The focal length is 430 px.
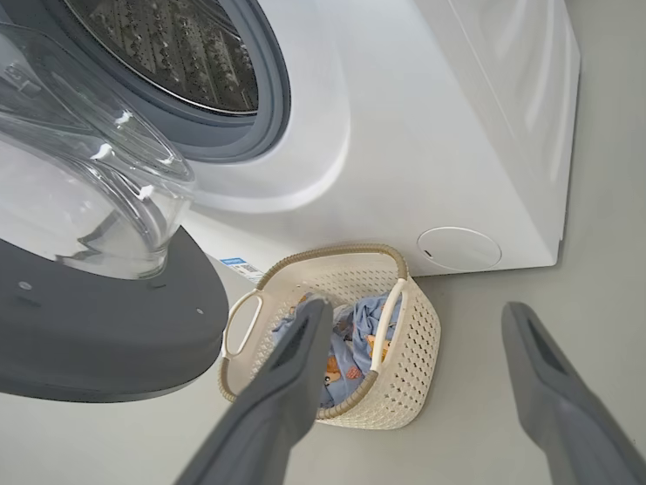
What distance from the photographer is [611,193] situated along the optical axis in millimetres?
495

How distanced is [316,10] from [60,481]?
1103 millimetres

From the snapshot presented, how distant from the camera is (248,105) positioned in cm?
58.3

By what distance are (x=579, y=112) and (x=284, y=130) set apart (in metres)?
0.456

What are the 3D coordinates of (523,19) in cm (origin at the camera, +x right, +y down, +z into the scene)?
(21.9, -24.7, 44.2)

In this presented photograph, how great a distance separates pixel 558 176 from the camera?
499 millimetres

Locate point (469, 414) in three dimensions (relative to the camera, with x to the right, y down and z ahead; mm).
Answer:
(165, 197, 469)

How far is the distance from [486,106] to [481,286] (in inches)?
10.92

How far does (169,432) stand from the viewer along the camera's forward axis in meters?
0.848

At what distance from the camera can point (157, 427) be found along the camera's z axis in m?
0.884

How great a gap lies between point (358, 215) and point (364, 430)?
27.9 centimetres

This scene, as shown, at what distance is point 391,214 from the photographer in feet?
1.647

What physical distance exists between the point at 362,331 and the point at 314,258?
152 mm

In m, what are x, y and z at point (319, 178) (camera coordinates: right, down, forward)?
(-0.003, -0.075, 0.513)

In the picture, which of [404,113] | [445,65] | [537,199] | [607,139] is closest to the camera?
[445,65]

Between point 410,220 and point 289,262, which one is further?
point 289,262

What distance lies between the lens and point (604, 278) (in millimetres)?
443

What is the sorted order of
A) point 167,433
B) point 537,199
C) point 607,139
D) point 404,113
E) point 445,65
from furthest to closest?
point 167,433 > point 607,139 > point 537,199 > point 404,113 > point 445,65

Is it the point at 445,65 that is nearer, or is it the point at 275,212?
the point at 445,65

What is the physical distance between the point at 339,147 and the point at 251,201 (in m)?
0.212

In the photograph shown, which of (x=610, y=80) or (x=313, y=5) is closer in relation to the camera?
(x=313, y=5)

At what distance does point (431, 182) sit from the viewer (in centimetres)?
42.3

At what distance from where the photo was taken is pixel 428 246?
20.93 inches
